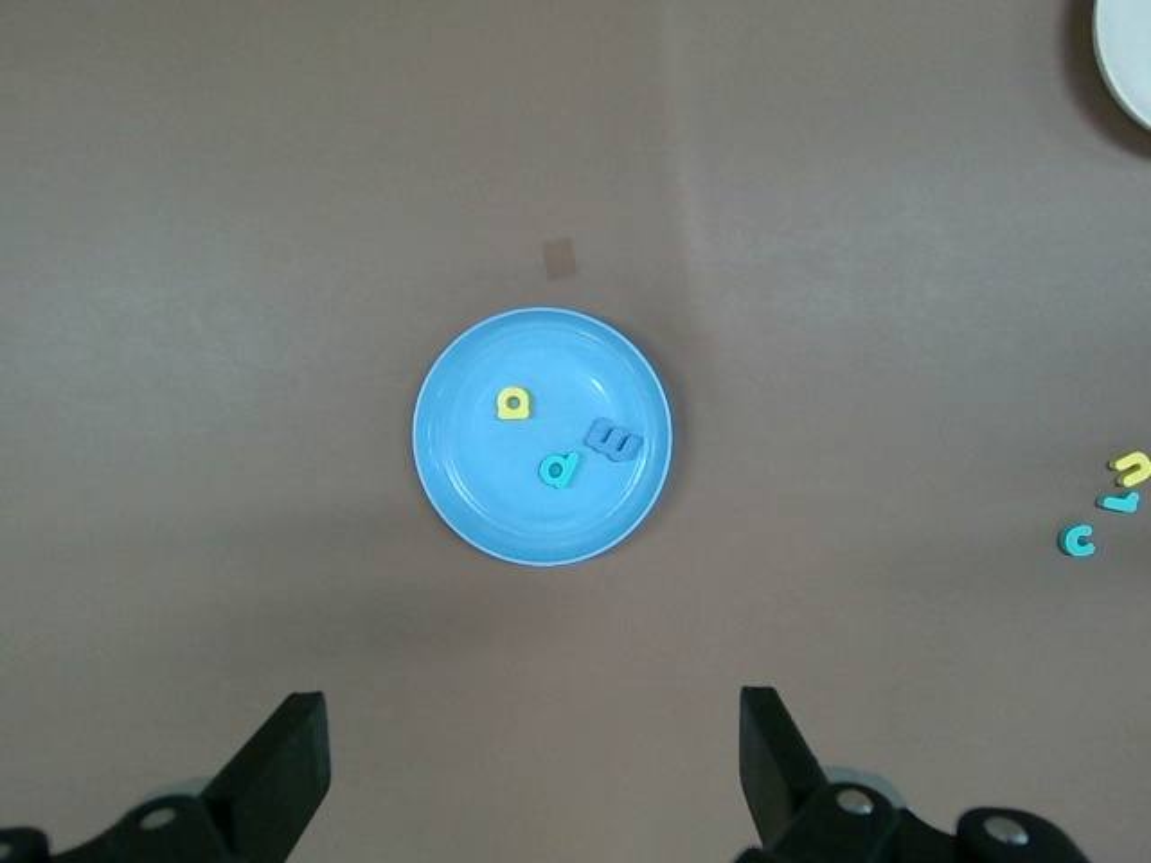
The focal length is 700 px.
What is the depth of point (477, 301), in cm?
54.6
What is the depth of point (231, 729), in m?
0.586
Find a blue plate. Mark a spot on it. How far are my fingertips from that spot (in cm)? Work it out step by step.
Where the fingertips would meet: pixel (537, 702), depth ≈ 16.4 cm
Blue plate: pixel (542, 493), depth ≈ 55.5 cm
Ahead = object depth − fingertip depth = 55.5 − 16.4 = 39.1 cm
Right of the fingertips ≈ -2.1 cm
Down from the fingertips ≈ -1.9 cm
Total distance = √(ahead² + right² + down²) = √(39.1² + (-2.1)² + (-1.9)²) = 39.2 cm
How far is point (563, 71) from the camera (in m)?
0.528
